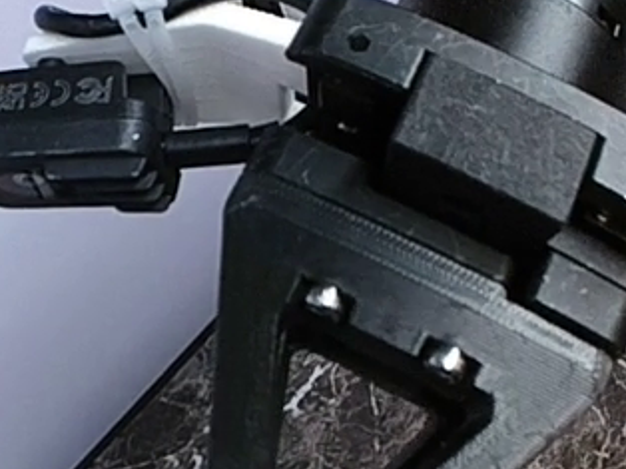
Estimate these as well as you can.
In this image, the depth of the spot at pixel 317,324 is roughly 11 cm.
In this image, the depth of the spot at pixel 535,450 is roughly 10 cm.
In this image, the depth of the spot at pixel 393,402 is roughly 57 cm.
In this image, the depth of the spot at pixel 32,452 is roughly 58 cm.
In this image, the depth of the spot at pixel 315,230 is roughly 10 cm.
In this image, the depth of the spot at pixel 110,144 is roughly 13 cm.
